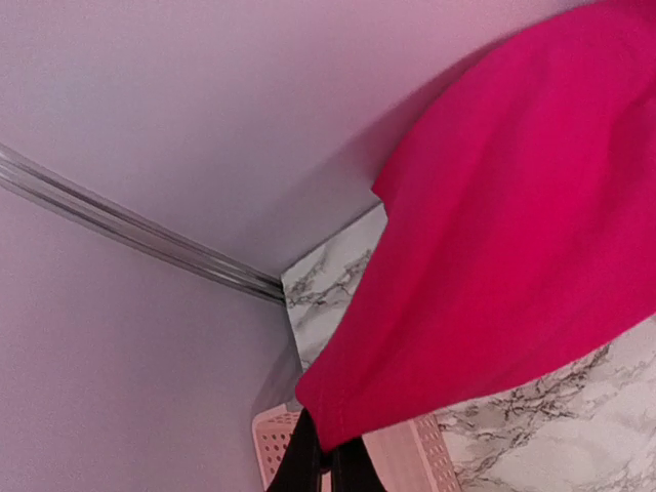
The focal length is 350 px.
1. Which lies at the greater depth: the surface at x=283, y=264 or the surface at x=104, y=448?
surface at x=283, y=264
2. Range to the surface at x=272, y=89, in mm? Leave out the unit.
334
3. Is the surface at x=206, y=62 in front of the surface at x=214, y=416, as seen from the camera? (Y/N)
Y
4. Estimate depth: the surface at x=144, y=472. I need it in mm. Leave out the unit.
257
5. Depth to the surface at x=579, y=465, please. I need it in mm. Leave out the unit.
230
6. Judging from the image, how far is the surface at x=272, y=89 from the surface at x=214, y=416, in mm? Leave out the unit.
375
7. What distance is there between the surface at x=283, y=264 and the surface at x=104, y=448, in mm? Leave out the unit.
393
